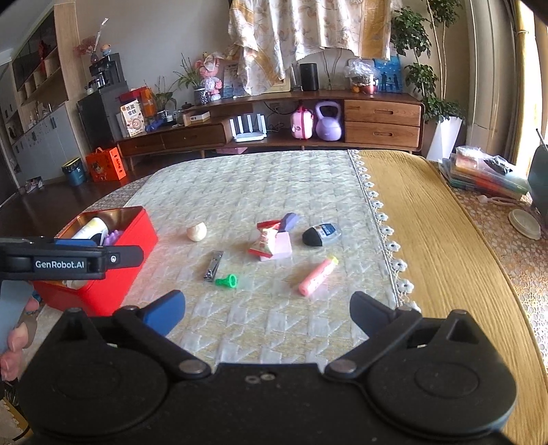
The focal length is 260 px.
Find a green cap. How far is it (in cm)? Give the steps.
Pixel: (227, 280)
Edge pixels: (214, 281), (237, 281)
Span in the image = 237 - 214 = 23 px
Actual span: about 2.8 cm
Depth = focal length * actual span / span in the image = 260 * 2.8 / 23 = 31.7 cm
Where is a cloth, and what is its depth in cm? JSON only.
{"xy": [445, 240], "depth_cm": 31.0}
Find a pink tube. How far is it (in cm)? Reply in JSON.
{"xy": [317, 276], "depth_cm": 27.8}
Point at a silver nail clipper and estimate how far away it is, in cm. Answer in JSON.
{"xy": [213, 265], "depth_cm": 33.1}
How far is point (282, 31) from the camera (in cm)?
134.8
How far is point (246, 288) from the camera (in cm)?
29.8
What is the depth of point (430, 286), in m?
0.26
